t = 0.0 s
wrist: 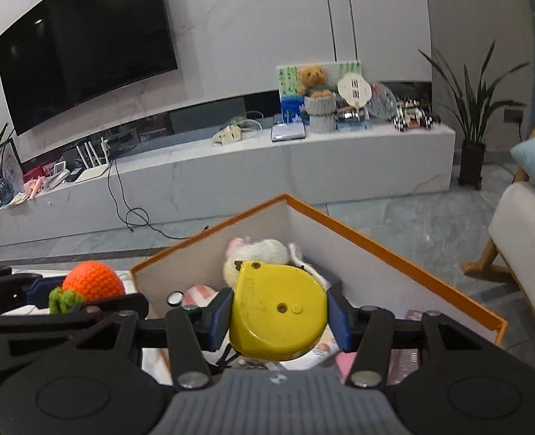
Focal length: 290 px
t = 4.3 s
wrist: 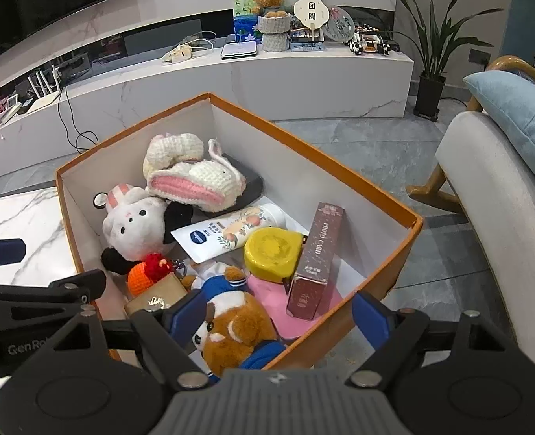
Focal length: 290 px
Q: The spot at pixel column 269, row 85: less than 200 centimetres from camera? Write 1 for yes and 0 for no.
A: 1
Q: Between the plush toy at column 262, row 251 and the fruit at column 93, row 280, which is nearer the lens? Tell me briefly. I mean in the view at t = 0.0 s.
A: The nearer one is the fruit.
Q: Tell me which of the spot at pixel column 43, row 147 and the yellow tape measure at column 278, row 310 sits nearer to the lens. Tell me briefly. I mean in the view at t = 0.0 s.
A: The yellow tape measure at column 278, row 310 is nearer.
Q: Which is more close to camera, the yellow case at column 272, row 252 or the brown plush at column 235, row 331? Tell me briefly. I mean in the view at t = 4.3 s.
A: The brown plush, it seems.
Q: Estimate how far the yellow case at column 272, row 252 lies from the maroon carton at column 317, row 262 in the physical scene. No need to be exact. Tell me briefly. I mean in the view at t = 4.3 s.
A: Straight line: 6 centimetres.
